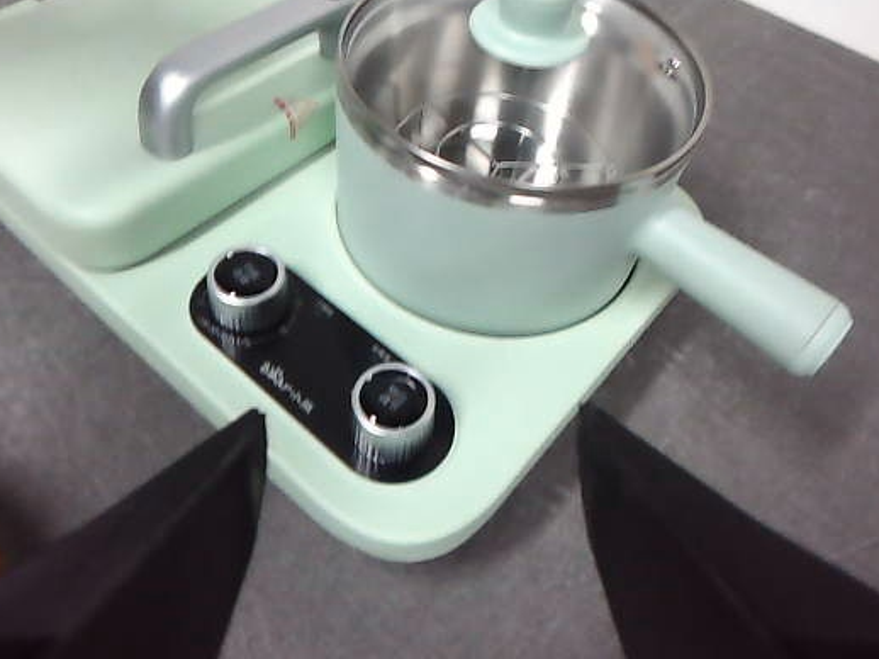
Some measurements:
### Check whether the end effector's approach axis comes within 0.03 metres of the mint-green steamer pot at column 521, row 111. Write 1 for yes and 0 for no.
0

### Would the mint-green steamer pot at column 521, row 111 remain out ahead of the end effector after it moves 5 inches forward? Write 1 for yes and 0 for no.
1

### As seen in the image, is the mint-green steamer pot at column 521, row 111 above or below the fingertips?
above

